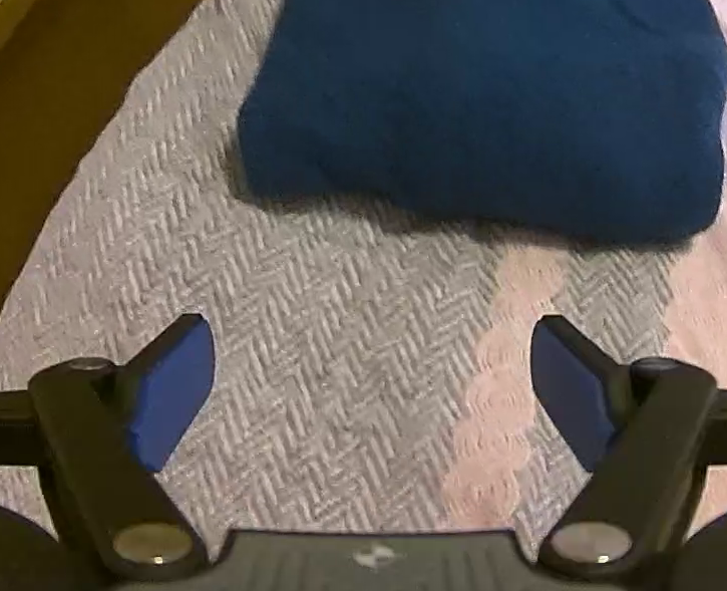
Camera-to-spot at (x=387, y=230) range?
around 17.1 inches
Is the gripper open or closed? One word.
Open
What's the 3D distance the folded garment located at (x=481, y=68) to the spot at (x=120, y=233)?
around 9.4 inches
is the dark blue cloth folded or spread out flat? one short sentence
The dark blue cloth looks folded.
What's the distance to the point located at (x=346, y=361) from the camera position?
around 15.7 inches
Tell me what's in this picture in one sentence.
A wrist-camera view of a black gripper with blue pads over a grey and pink herringbone-patterned cloth, with a dark blue piece of fabric lying on it.
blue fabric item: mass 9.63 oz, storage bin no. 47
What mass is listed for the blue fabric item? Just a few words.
9.63 oz
